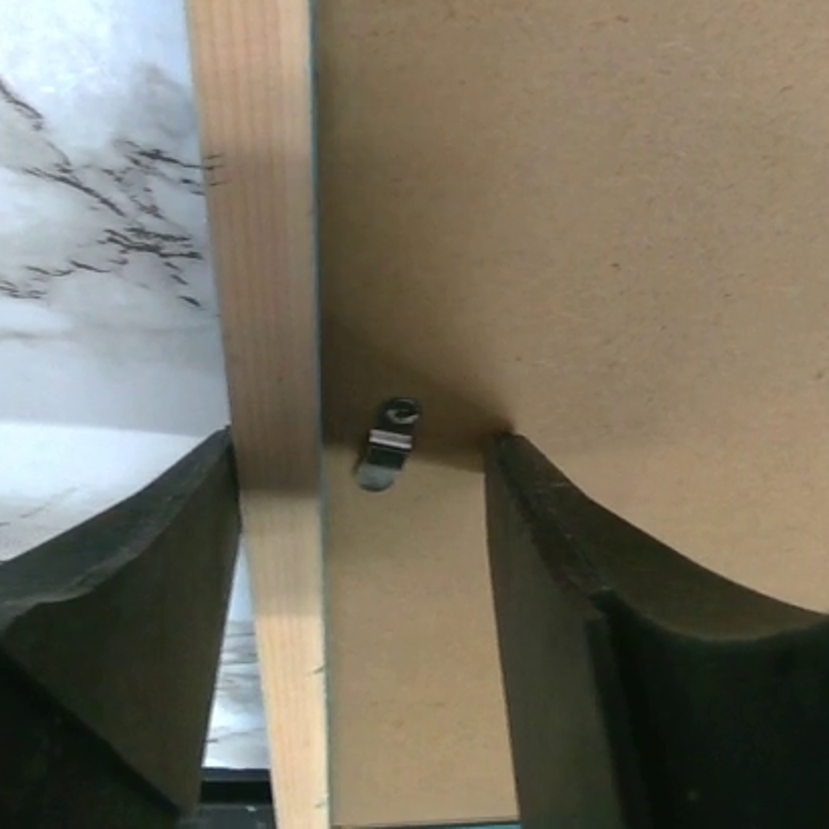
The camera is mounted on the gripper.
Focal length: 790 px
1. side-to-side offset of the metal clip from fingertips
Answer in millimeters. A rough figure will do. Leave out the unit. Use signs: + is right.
3
